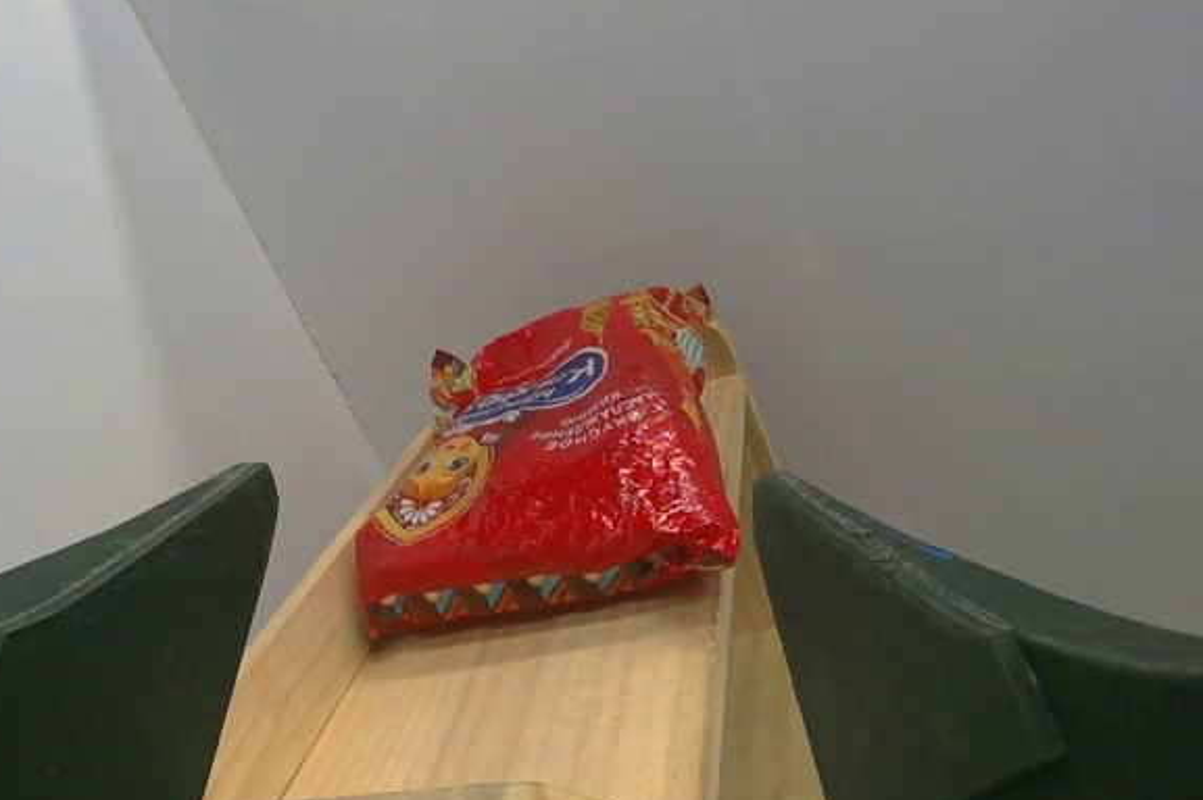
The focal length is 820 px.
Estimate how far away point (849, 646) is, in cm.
10.7
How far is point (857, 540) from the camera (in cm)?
10.6
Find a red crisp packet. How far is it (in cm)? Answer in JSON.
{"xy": [570, 484], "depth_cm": 37.0}
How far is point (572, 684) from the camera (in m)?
0.33
